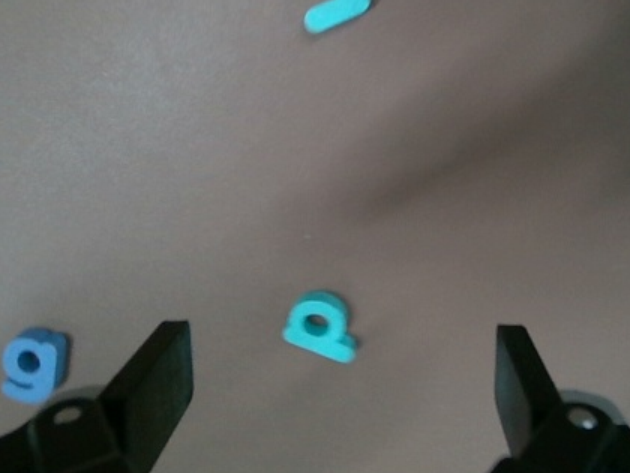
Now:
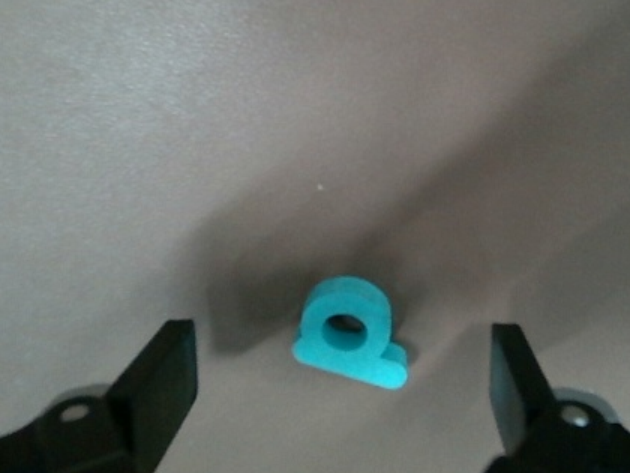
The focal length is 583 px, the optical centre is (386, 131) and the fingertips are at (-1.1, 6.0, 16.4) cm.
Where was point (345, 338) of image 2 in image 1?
[316, 329]
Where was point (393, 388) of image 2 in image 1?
[346, 362]
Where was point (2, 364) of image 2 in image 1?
[98, 330]
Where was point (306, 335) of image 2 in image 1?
[292, 325]
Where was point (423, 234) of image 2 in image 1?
[368, 268]
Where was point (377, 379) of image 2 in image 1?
[335, 356]
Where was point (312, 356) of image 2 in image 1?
[295, 338]
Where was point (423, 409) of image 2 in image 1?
[365, 377]
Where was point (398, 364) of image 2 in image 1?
[349, 347]
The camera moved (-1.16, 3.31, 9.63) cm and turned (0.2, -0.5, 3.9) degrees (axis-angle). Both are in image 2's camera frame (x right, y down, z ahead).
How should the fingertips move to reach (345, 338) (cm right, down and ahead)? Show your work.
Match in image 1: (316, 329)
Lens distortion: small, but the shift is too small to rely on once the turn is undone
Estimated depth ≈ 15.5 cm
Right of the camera = (x − centre x) × depth ÷ focal length = (345 − 386) × 15.5 ÷ 583 = -1.1 cm
Down from the camera = (y − centre y) × depth ÷ focal length = (338 − 131) × 15.5 ÷ 583 = 5.5 cm
From the fingertips = (right, down, depth) − fingertips = (-1.1, 5.5, 15.5) − (-1.1, 6.0, 16.4) = (0.0, -0.5, -0.9) cm
Between the fingers? yes
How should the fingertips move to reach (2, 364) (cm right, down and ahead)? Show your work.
Match in image 1: (98, 330)
Lens distortion: small
Corrected for the turn = (98, 330) rotated by (-0.2, 0.5, -3.9) degrees = (118, 350)
Shift in x = 118 − 2 = 116 px
Pixels from centre = 118 − 386 = -268 px
Depth = (focal length × move right − pixels from centre × move ahead) ÷ shift = (583 × (-1.16) − (-268) × 9.63) ÷ 116 = (-676.28 − (-2580.84)) ÷ 116 = 1904.56 ÷ 116 = 16.4 cm
Right of the camera ≈ -11.0 cm
Down from the camera ≈ 6.6 cm
From the fingertips = (right, down, depth) − fingertips = (-11.0, 6.6, 16.4) − (-1.1, 6.0, 16.4) = (-9.9, 0.6, 0.0) cm
Between the fingers? no
